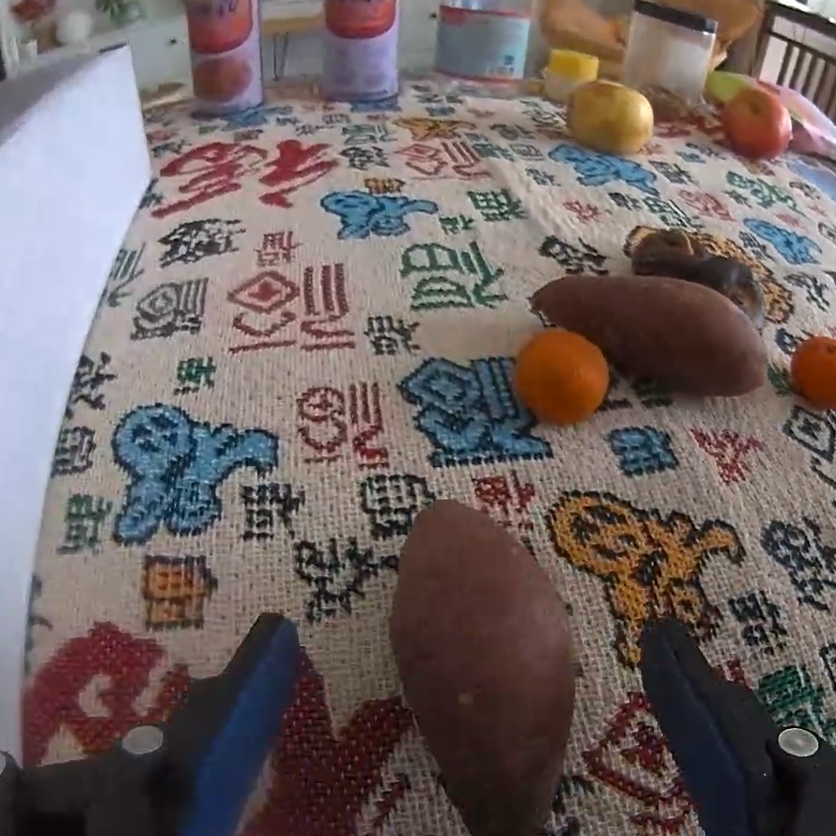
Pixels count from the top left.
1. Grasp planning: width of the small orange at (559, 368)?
I'd put it at 3.2 cm.
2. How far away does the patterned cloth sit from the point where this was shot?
It's roughly 22.1 cm from the lens.
